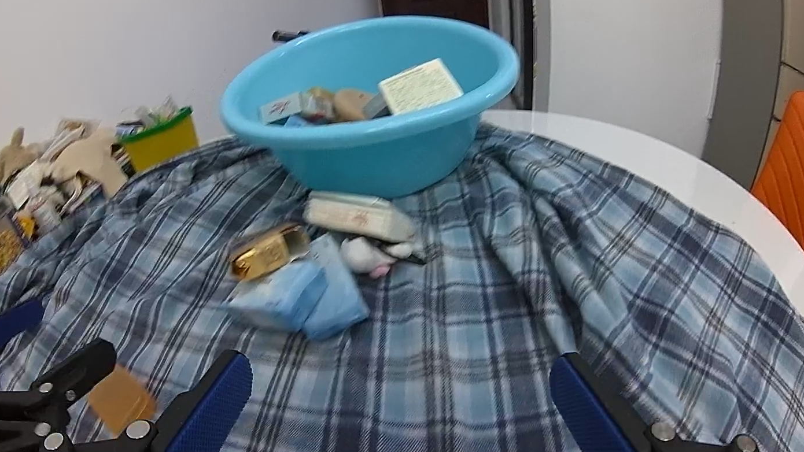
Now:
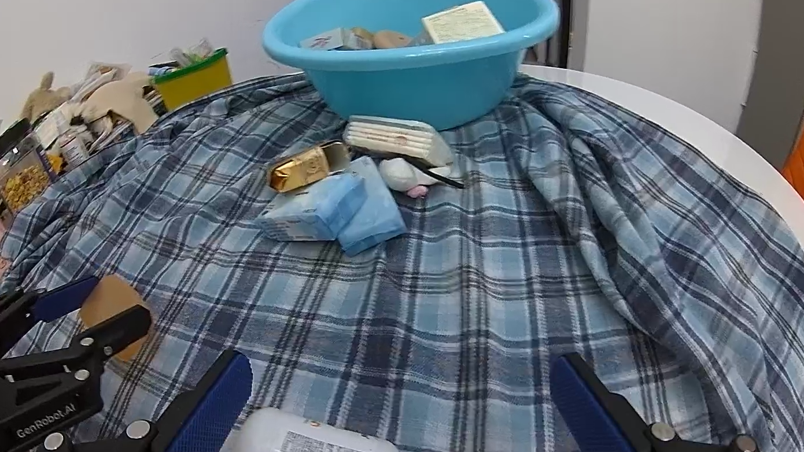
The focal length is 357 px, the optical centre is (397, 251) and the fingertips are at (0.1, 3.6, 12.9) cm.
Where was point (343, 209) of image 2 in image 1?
[305, 301]
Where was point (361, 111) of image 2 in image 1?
[322, 186]
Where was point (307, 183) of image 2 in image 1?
[269, 270]
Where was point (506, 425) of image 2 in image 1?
out of view
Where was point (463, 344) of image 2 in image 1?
[430, 432]
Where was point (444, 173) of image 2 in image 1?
[405, 251]
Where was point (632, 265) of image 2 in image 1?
[598, 338]
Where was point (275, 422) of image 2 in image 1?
out of view
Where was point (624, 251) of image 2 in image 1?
[590, 325]
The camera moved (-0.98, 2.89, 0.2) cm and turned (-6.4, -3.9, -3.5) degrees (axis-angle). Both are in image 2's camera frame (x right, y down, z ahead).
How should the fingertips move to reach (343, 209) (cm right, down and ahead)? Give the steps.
In image 1: (305, 301)
Lens distortion: small
With the camera's turn undone = (305, 301) rotated by (6.4, 3.9, 3.5) degrees = (330, 256)
Parallax in y = 256 - 209 = 47 px
Pixels from centre = 256 - 251 = 5 px
Depth = (focal length * move down - pixels from centre * move ahead) / parallax = (357 * 2.89 - 5 * 0.2) / 47 = (1031.73 - 1) / 47 = 1030.73 / 47 = 21.9 cm
Right of the camera = (x - centre x) * depth / focal length = (343 - 397) * 21.9 / 357 = -3.3 cm
Down from the camera = (y - centre y) * depth / focal length = (209 - 251) * 21.9 / 357 = -2.6 cm
From the fingertips = (right, down, depth) - fingertips = (-3.3, -2.6, 21.9) - (0.1, 3.6, 12.9) = (-3.4, -6.2, 9.0) cm
Would closing now pinch that exact spot? no
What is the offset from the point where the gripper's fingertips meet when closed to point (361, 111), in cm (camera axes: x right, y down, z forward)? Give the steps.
In image 1: (322, 186)
Lens distortion: too large to triangulate
Depth by eye: about 32.1 cm
Right of the camera: about -3.4 cm
Down from the camera: about -13.4 cm
From the fingertips = (right, down, depth) - fingertips = (-3.4, -13.4, 32.1) - (0.1, 3.6, 12.9) = (-3.5, -17.0, 19.2) cm
Would closing now pinch that exact spot? no
